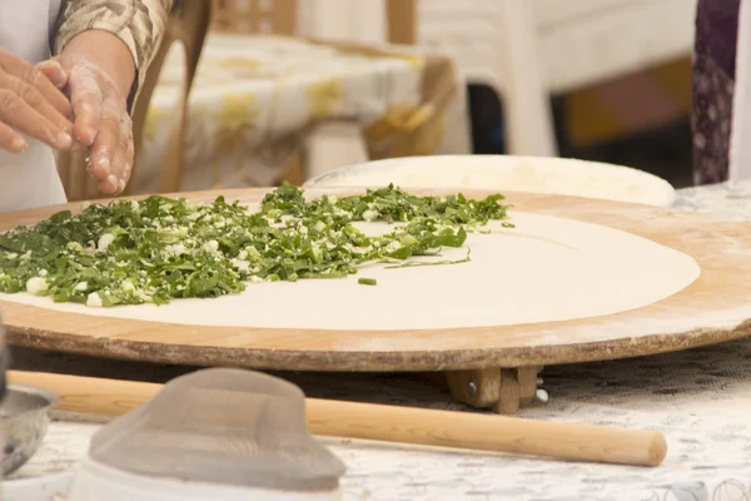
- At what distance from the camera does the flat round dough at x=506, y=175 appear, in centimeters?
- 267 centimeters
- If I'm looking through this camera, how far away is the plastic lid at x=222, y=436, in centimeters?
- 130 centimeters
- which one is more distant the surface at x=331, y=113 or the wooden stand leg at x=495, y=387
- the surface at x=331, y=113
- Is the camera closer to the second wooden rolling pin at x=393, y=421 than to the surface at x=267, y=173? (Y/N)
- Y
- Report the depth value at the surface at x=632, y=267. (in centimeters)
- 195 centimeters
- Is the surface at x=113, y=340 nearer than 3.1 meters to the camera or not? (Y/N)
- Y
